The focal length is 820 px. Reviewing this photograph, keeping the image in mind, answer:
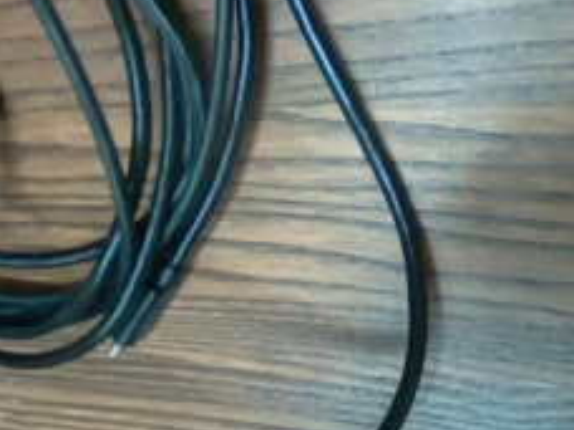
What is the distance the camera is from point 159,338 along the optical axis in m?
0.242

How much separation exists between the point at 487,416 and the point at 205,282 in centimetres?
8.6

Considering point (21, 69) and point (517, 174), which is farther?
point (21, 69)

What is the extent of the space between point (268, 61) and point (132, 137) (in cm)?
4.3

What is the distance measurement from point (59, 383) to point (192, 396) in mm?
45

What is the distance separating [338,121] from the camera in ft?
0.680

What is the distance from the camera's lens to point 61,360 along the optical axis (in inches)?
9.76

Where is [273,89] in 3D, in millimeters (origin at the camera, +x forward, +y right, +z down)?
(212, -3, -32)

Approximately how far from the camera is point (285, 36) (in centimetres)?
20.7

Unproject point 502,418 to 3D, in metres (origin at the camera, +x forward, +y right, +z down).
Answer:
(0.210, 0.057, 0.054)

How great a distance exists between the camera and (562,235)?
0.634 feet

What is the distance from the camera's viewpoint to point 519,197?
195 millimetres

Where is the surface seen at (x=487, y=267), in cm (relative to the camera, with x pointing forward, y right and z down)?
(20.2, 5.1, 1.3)

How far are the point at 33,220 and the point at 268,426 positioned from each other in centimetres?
9.0

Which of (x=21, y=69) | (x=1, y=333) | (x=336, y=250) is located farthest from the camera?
(x=1, y=333)

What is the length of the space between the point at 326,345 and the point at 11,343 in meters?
0.102

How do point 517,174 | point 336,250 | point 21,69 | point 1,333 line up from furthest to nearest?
point 1,333, point 21,69, point 336,250, point 517,174

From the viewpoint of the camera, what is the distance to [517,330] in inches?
7.98

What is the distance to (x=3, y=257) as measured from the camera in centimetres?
25.1

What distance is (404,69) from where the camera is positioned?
0.198 metres

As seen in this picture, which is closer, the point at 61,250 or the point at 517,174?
the point at 517,174

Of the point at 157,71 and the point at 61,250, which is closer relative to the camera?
the point at 157,71

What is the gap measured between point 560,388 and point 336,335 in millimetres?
61
